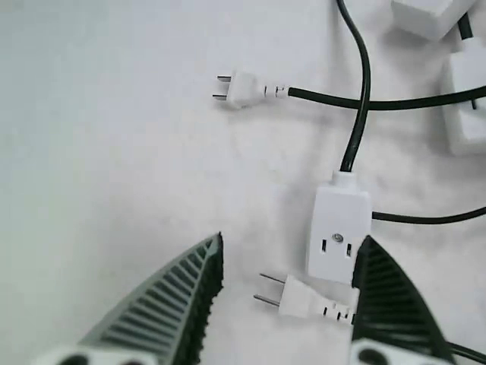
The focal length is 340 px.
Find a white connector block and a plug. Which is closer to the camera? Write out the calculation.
White connector block: at (429, 19), depth: about 15.2 cm
Plug: at (247, 90), depth: about 19.0 cm
Depths: 15.2 < 19.0
Closer: white connector block
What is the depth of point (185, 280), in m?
0.104
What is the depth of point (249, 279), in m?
0.187
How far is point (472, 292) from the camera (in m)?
0.158
